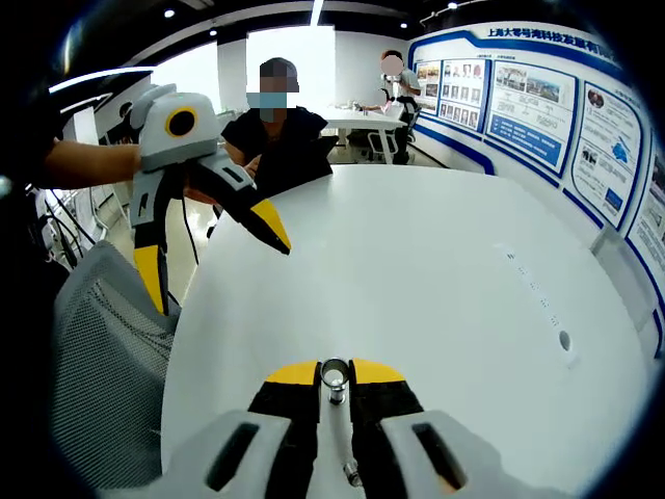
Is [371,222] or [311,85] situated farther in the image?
[311,85]

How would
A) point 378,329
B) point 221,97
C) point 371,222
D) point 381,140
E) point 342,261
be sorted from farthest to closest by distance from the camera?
1. point 221,97
2. point 381,140
3. point 371,222
4. point 342,261
5. point 378,329

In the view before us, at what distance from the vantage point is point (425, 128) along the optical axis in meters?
3.149

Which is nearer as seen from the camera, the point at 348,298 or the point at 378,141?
the point at 348,298

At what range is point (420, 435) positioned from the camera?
46 mm

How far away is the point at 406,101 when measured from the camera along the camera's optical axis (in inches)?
75.76

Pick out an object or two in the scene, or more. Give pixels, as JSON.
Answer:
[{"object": "seated person", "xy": [278, 135]}, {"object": "spring", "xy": [335, 378]}]

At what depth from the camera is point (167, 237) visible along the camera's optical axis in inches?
65.77

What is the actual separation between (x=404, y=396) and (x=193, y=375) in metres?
0.244

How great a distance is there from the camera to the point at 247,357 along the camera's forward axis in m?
0.218

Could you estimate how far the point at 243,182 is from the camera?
0.173 m

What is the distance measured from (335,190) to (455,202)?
315 mm

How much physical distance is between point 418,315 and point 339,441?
17.9 centimetres

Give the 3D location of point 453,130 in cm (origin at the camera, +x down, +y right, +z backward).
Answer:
(-183.7, 169.3, -245.6)

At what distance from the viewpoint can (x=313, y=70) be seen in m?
2.934

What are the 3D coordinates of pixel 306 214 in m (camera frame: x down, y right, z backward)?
(-0.087, -0.062, -0.437)

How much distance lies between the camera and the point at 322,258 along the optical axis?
1.121 feet

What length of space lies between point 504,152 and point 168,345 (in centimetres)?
284.7
